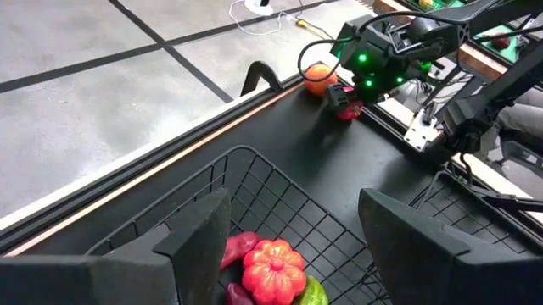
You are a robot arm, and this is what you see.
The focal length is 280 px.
How far do I need to slide sideways to line up with the red bell pepper seen at (x=274, y=276)? Reply in plain English.
=> My estimate is 0.010 m left.
What's the camera depth reading for the red bell pepper seen at (x=274, y=276)? Reply in plain English.
=> I'd say 0.322 m.
